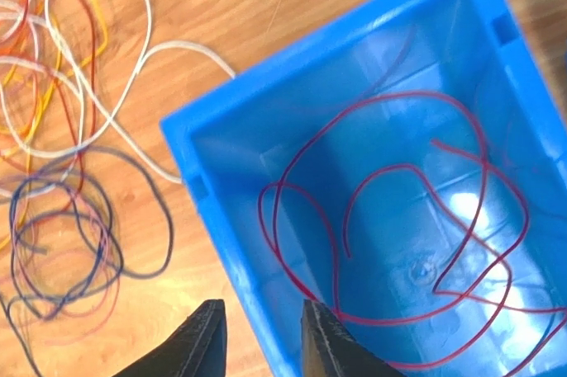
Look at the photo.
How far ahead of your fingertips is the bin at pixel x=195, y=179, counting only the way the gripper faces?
Roughly 0.099 m.

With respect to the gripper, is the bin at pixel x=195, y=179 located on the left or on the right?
Left.

